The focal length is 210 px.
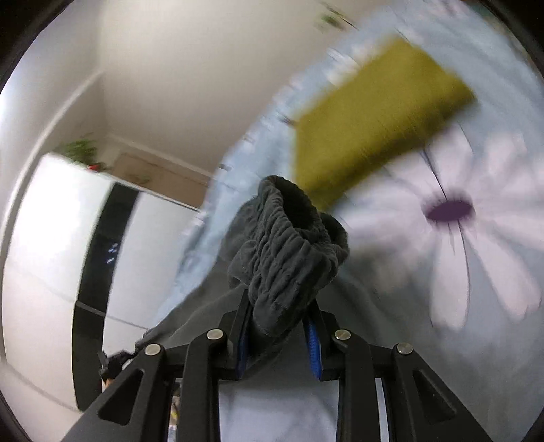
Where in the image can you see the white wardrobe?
(57, 255)

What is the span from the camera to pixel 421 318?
110mm

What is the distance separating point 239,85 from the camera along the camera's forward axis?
1.472 metres

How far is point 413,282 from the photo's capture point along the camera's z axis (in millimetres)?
125

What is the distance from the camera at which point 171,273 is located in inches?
55.51

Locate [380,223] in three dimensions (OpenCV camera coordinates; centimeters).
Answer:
(9.3, -1.3, 16.8)

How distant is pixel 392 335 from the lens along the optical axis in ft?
0.403

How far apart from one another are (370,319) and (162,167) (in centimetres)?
340.6

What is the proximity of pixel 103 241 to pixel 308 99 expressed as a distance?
5.144 feet

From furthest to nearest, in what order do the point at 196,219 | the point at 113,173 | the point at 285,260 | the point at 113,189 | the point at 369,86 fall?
1. the point at 113,173
2. the point at 113,189
3. the point at 196,219
4. the point at 369,86
5. the point at 285,260

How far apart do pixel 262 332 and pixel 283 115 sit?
539 mm

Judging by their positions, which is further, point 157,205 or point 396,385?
point 157,205

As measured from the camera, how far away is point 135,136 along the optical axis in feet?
7.104

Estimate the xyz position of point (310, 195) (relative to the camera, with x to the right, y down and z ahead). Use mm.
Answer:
(42, -50, 241)

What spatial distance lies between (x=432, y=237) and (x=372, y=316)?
0.076 meters

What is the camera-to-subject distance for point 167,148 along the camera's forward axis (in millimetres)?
2434

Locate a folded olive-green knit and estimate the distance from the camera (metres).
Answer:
(377, 112), 0.156 metres

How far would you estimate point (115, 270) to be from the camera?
3.848ft

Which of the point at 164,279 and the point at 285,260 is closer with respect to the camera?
the point at 285,260
